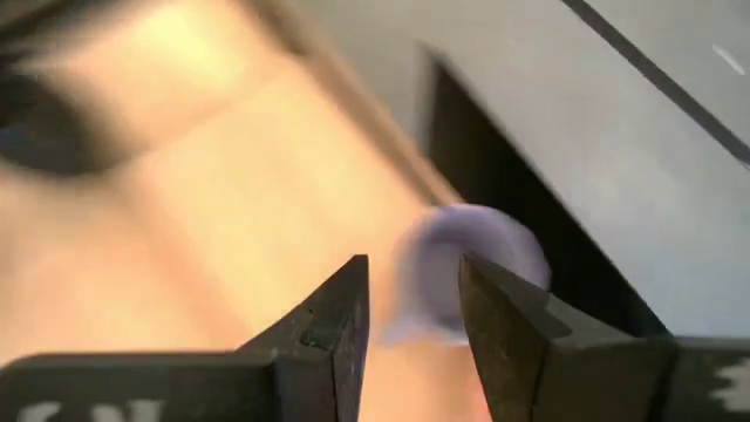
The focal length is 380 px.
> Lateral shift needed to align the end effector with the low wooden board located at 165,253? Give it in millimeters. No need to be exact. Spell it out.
two hundred twenty millimetres left
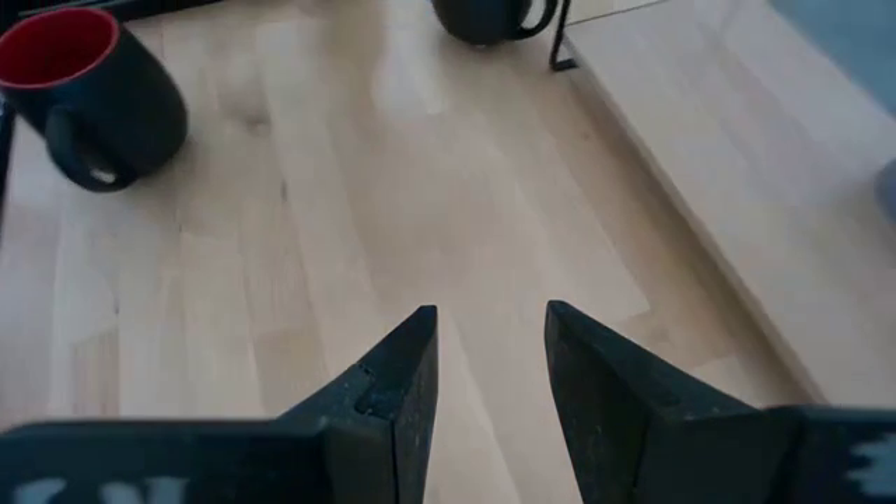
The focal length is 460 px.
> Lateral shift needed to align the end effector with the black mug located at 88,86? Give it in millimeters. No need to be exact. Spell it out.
two hundred fifty-eight millimetres left
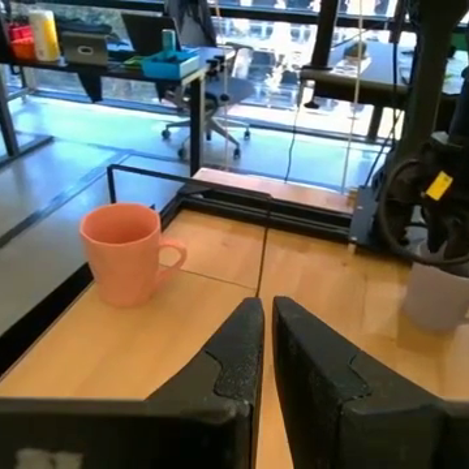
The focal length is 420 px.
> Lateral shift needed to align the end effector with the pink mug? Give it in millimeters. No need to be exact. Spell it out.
one hundred thirty-one millimetres left
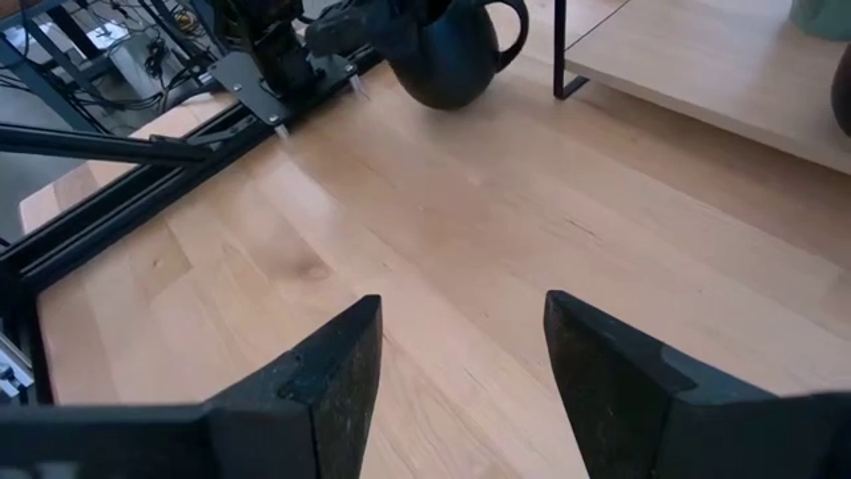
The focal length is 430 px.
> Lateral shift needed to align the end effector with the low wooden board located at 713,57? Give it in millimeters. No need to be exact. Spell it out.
two hundred twenty-two millimetres right
